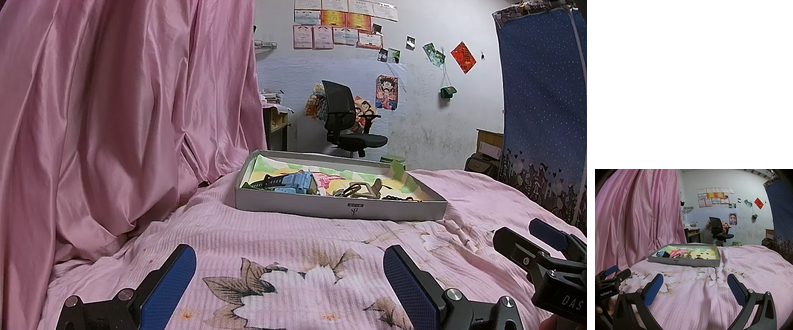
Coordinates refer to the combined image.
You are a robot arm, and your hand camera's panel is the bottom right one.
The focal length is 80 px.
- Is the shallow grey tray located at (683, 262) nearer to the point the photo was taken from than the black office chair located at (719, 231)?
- Yes.
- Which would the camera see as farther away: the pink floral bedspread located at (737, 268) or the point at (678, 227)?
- The point at (678, 227) sits farther back.
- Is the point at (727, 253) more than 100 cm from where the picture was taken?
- No.
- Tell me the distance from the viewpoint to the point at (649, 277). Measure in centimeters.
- 19.1 cm.
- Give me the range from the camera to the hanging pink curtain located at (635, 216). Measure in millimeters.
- Estimated at 427 mm.
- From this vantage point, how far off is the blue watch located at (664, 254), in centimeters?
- Depth: 32.8 cm.
